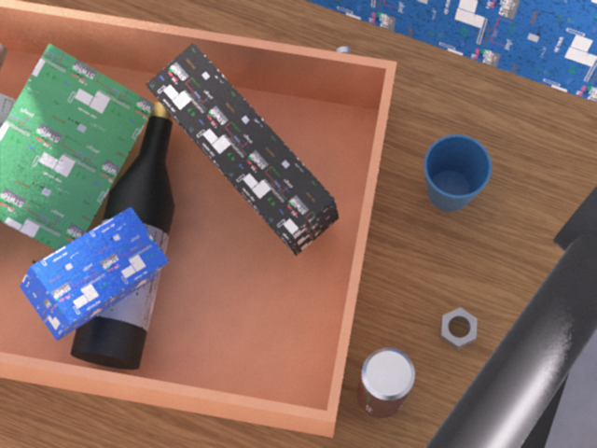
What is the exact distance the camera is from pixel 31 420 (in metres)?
1.30

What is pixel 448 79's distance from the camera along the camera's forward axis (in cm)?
141.4

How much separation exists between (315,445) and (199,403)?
0.15 meters

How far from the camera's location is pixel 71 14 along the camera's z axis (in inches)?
51.62

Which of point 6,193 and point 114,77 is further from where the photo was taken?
point 114,77

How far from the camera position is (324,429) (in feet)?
4.07

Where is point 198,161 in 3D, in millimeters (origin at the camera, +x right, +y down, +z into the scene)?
(-118, -74, 1383)

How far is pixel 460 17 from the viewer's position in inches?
65.06

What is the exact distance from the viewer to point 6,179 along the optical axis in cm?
126.9

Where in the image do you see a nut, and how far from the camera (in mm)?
(466, 320), 1310 mm

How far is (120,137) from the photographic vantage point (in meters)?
1.31

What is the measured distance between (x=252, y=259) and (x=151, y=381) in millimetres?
219

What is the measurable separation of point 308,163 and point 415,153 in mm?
127

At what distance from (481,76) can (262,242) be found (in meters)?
0.34

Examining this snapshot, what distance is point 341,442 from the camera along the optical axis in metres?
1.29

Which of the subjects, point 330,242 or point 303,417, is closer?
point 303,417

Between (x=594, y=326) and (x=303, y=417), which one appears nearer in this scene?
(x=594, y=326)

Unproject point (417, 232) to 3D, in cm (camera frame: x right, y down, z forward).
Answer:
(13.7, 1.0, 135.7)
